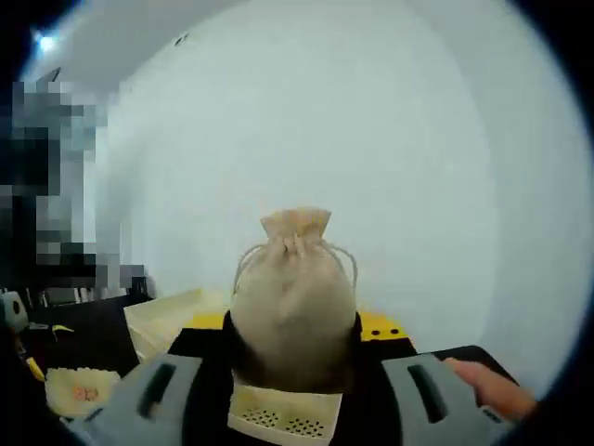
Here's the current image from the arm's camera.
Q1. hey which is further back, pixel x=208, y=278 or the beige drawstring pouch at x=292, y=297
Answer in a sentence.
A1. Of pixel x=208, y=278 and the beige drawstring pouch at x=292, y=297, the one farther from the camera is pixel x=208, y=278.

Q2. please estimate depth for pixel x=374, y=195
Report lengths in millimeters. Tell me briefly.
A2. The distance from the camera to pixel x=374, y=195 is 402 millimeters.

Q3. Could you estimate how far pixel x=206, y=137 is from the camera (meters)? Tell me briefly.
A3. The range from the camera to pixel x=206, y=137 is 0.526 meters.

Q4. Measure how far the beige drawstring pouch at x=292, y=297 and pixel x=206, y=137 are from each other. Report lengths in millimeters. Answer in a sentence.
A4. The Euclidean distance from the beige drawstring pouch at x=292, y=297 to pixel x=206, y=137 measures 602 millimeters.

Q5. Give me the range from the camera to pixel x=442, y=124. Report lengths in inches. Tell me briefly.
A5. The camera sees pixel x=442, y=124 at a depth of 13.9 inches.

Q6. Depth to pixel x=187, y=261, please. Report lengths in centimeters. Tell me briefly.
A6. Pixel x=187, y=261 appears at a camera distance of 50.9 centimeters.

